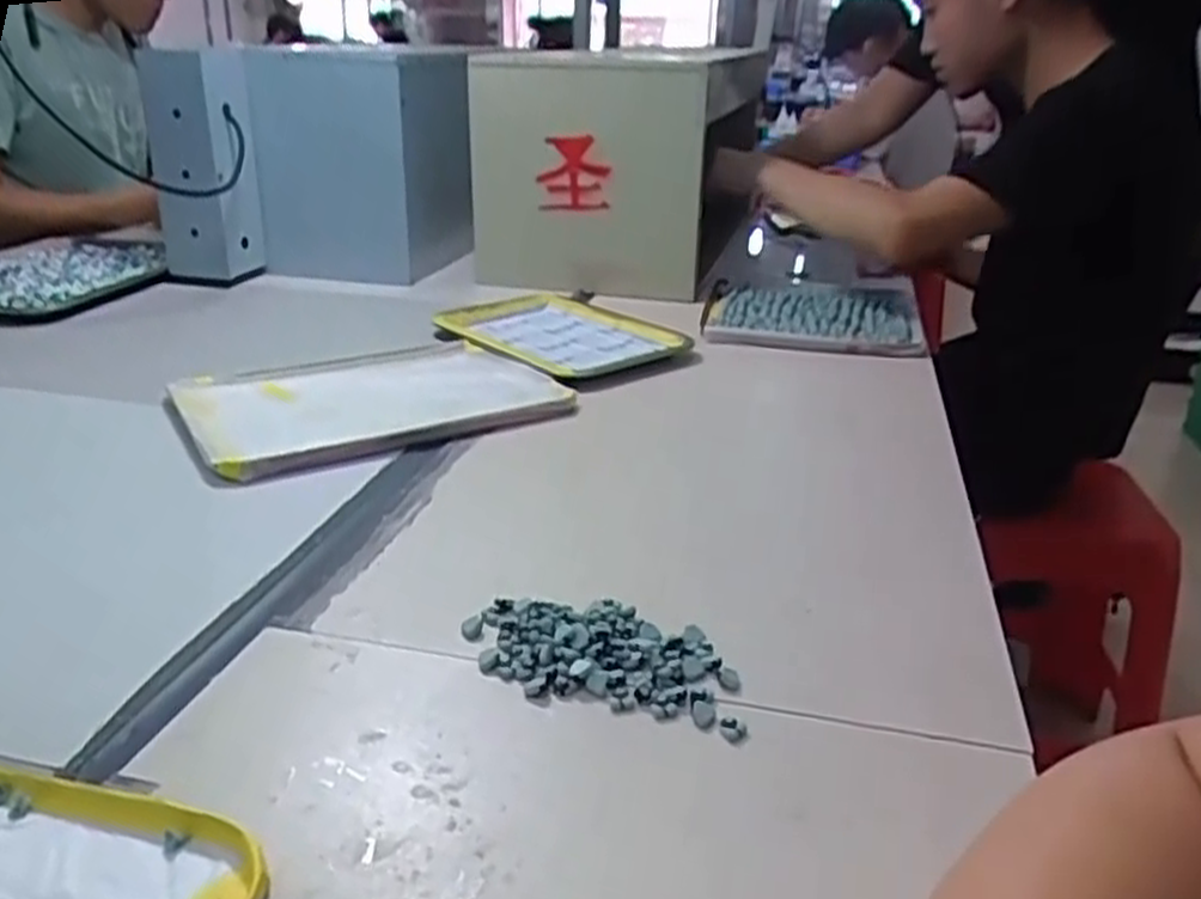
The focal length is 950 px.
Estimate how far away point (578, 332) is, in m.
1.000
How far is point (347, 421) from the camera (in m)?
0.823
